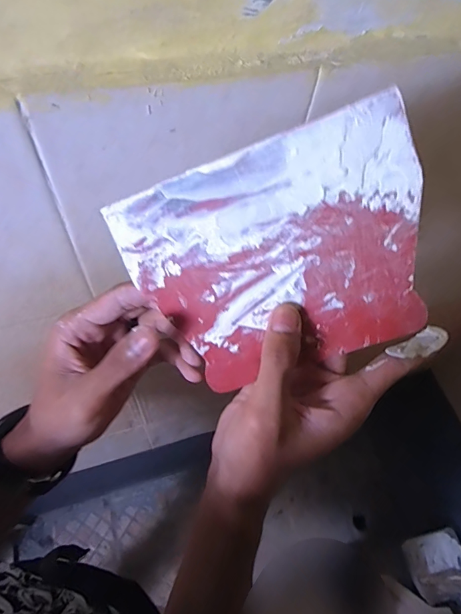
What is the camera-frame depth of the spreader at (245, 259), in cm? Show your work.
Opposite edges: (133, 284), (421, 165)
Real size across the view: about 18.3 cm
Size in pixels = sqrt((421 - 133)^2 + (284 - 165)^2) = 312 px
Focal length: about 410 px
Distance from the camera = focal length * real size / size in pixels = 410 * 18.3 / 312 = 24.0 cm
